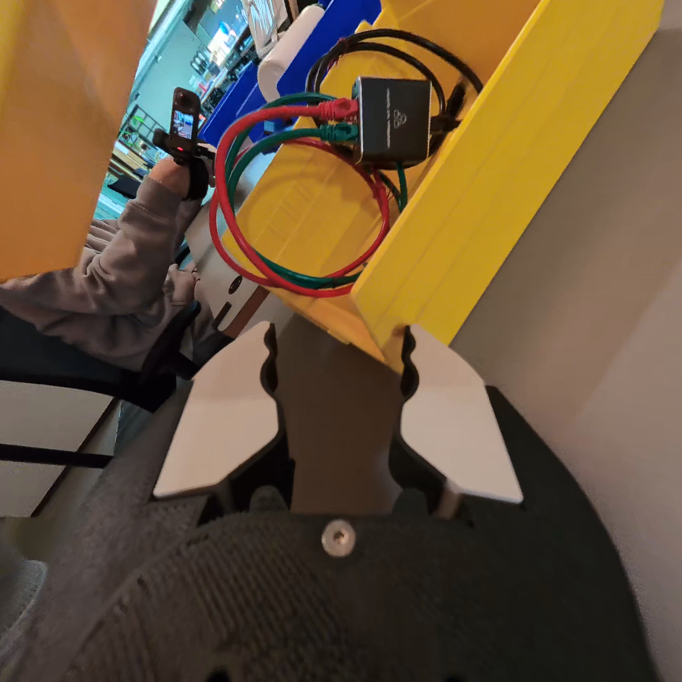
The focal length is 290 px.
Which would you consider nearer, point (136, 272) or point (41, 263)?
point (41, 263)

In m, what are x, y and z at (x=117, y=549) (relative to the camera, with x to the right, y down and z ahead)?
(-0.040, 0.038, 0.052)

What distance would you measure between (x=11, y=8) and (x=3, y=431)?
4326 mm

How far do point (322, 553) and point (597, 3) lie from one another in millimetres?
251

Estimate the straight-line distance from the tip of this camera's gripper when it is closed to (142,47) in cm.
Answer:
26.1

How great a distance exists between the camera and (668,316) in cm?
12.8

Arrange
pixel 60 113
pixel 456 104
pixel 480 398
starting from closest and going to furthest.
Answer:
pixel 480 398, pixel 60 113, pixel 456 104

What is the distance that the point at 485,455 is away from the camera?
70 mm

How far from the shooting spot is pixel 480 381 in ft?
0.31

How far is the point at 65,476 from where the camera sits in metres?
3.51

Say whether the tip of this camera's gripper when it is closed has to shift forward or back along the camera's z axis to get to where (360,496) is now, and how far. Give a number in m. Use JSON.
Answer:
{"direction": "forward", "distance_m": 0.040}

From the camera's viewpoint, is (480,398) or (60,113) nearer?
(480,398)

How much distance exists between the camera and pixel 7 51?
0.11 m

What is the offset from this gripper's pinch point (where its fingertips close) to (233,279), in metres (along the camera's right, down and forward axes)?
(-0.179, -0.096, 0.332)

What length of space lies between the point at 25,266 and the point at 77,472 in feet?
14.37

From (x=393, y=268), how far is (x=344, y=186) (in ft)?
0.69

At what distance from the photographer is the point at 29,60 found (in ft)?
0.40

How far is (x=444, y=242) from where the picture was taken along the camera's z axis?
0.14m

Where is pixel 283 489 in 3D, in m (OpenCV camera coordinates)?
(-0.046, 0.118, 0.228)

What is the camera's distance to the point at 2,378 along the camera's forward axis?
641mm

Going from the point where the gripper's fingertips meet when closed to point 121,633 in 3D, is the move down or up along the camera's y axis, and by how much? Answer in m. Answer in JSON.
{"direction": "down", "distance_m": 0.048}

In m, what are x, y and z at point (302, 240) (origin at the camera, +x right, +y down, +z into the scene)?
(-0.039, -0.101, 0.286)

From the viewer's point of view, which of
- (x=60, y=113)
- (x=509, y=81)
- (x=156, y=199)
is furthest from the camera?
(x=156, y=199)

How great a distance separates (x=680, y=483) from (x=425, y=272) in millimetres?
125

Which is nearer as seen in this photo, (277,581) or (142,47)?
(277,581)

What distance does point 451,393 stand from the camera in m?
0.09

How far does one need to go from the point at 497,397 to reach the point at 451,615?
0.06 metres
